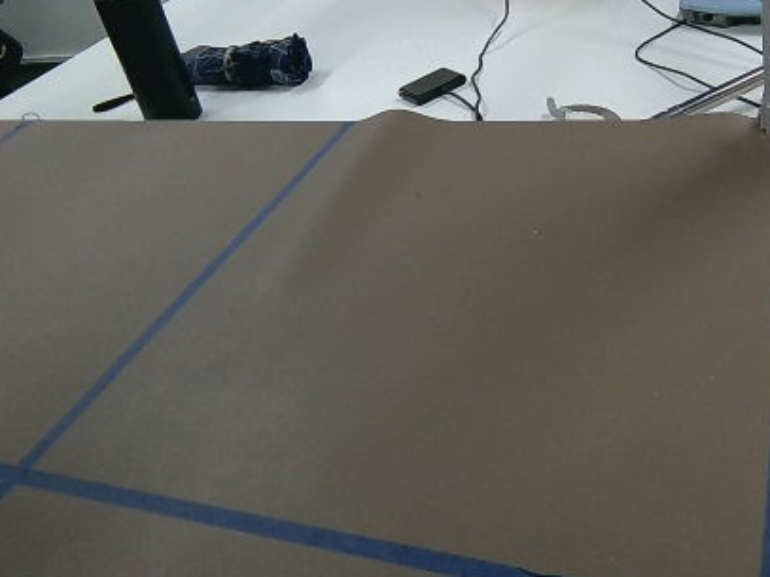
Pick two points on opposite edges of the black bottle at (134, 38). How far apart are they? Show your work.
True size ≈ 6.9 cm
Opposite edges: (113, 48), (167, 25)
Apparent size = √((167 - 113)² + (48 - 25)²) = 59 px
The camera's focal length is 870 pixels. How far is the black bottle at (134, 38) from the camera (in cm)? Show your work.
Depth = focal length × true size / apparent size = 870 × 6.9 / 59 = 101.7 cm
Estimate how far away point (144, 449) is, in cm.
48.2
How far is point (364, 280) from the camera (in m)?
0.581
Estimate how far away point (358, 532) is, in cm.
40.8
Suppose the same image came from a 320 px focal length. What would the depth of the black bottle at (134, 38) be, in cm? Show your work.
Depth = focal length × true size / apparent size = 320 × 6.9 / 59 = 37.4 cm
